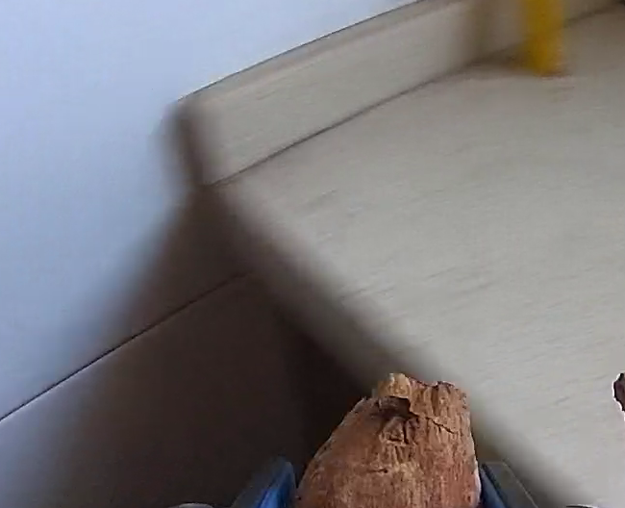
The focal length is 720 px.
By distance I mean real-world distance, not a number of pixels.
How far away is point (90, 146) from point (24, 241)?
4.9 cm

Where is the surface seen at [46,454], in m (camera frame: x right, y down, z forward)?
(-0.141, 0.102, 0.352)

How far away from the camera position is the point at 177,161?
1.032 feet

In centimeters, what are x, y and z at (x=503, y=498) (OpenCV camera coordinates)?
(3.0, 3.9, 10.7)

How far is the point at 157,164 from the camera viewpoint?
0.310m

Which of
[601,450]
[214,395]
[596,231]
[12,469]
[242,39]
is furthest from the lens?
[214,395]

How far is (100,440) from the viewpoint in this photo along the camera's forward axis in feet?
1.215

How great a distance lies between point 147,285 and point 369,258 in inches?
5.97

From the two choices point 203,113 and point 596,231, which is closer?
point 596,231

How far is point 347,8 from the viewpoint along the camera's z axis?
32.2 cm

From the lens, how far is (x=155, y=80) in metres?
0.289

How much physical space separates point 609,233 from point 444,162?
6.6 cm

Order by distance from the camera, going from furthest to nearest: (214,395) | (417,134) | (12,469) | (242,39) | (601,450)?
(214,395), (12,469), (242,39), (417,134), (601,450)

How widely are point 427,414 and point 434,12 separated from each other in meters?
0.265

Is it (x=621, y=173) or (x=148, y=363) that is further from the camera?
(x=148, y=363)

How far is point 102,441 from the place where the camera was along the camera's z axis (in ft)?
1.214

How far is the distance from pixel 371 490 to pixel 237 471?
1.222 feet

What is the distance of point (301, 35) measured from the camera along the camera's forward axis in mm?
316

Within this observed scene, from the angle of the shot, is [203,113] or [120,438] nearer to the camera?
[203,113]

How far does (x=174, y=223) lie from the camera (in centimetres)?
33.2

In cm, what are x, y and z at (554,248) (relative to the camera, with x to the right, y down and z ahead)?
(7.5, -0.2, 21.7)

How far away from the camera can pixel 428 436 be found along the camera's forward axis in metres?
0.110

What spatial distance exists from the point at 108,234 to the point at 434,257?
160 mm
